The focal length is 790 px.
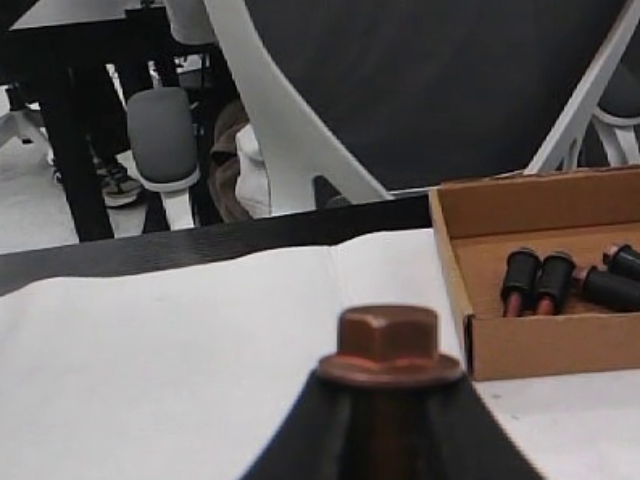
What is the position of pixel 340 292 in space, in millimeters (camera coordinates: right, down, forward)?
(13, 32, 489)

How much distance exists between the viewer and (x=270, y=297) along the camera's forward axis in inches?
19.41

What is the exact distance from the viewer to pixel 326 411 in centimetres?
9.9

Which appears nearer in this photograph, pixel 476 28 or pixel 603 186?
pixel 603 186

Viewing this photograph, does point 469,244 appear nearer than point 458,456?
No

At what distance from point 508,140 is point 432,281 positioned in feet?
1.241

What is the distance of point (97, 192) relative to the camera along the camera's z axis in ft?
4.625

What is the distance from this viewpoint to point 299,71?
2.421 feet

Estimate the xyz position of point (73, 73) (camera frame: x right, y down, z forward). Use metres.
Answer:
(-0.396, -0.270, 1.312)

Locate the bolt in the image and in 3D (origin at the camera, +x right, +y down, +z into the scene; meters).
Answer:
(389, 339), at (0.010, 0.014, 0.111)

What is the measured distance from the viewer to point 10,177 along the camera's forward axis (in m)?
2.658

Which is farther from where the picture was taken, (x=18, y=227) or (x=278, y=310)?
(x=18, y=227)

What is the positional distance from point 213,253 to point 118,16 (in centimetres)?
80.7

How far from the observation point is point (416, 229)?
1.787 ft

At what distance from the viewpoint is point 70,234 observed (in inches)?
89.10

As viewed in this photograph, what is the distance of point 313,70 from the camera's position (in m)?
0.739

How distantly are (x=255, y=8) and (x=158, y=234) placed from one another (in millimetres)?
238

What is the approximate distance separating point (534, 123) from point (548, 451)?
0.521 meters
